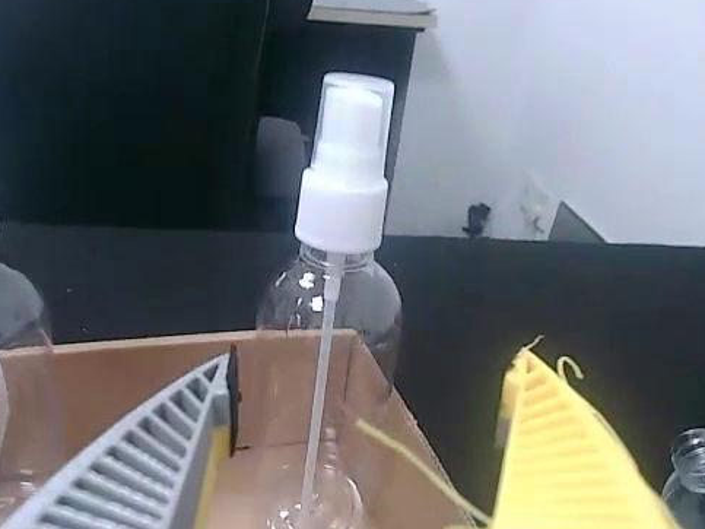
- Estimate the true distance between the white wall seen at [616, 72] and point [15, 295]. A rough figure will do. Tell me briefly.
- ~1.17 metres
- Roughly how much farther back than point [15, 295] is point [461, 62]? A rough figure will do. Tell me briefly.
- Estimated 1.34 metres.
- Tell me which of point [206, 88] and the white wall seen at [616, 72] is more distant from the lens. Tell me briefly.
- Farther: the white wall seen at [616, 72]
- Range to point [168, 98]? A rough figure will do. Answer in a sentence.
- It's about 0.53 metres away.
- How far is point [605, 84] from where the picture was taken? A rough figure will do. Tell me briefly.
- Looks like 1.19 metres.
